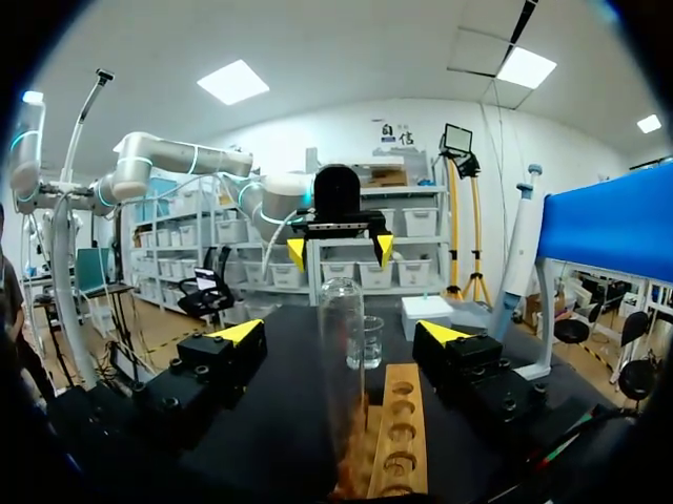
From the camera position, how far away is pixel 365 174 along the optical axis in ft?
7.026

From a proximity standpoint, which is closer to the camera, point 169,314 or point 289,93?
point 289,93

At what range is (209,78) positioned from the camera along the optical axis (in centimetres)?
142.7

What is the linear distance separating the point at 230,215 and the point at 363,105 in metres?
2.117

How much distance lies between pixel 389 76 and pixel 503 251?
2235mm

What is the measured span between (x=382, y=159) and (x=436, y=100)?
130.1 centimetres

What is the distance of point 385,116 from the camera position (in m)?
2.225

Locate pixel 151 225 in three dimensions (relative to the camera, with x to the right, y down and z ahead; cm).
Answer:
(-313.1, -33.0, 268.3)

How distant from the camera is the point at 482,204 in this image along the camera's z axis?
79.32 inches

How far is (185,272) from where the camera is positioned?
2262mm

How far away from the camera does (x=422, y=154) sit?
2.155 metres

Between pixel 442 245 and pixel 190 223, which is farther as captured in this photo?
pixel 190 223

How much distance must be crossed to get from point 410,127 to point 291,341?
247.8cm

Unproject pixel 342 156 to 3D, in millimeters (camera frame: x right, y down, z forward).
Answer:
(17, -979, 2334)

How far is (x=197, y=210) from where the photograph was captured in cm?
217.1

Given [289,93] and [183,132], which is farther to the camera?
[183,132]

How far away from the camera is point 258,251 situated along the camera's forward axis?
8.121 feet

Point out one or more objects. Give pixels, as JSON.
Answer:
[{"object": "tube", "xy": [343, 369]}]
